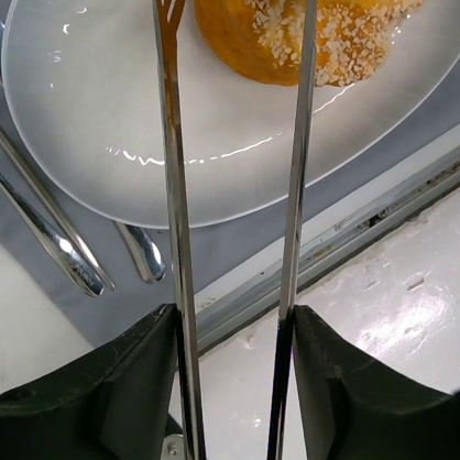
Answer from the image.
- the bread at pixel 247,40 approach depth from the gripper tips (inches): 5.7
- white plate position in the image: 92,128
